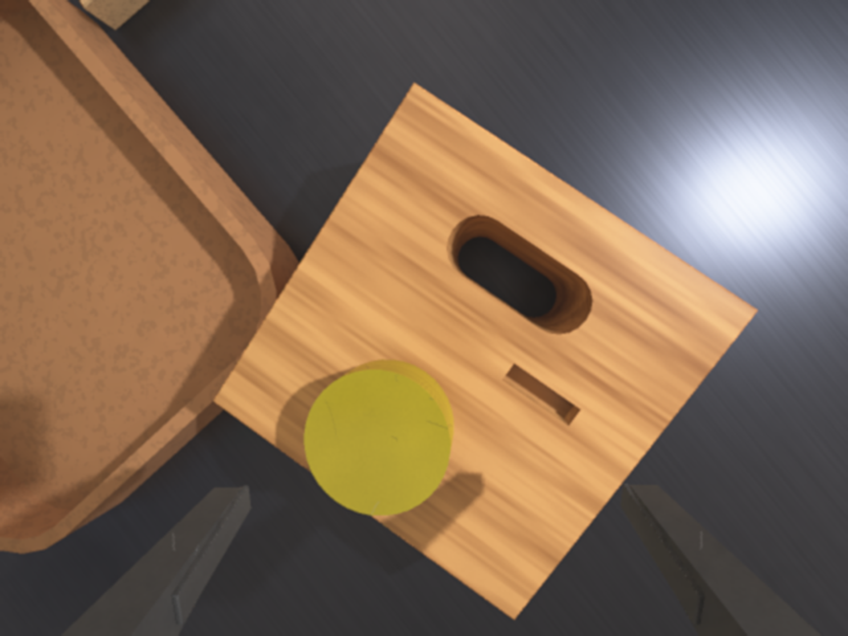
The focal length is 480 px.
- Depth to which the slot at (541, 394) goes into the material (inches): 0.3
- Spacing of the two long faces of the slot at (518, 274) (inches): 0.8
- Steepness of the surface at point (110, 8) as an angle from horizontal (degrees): 90
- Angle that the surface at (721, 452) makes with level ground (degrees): 0
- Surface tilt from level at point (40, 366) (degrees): 0
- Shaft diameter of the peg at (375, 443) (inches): 1.7
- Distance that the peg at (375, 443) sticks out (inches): 0.7
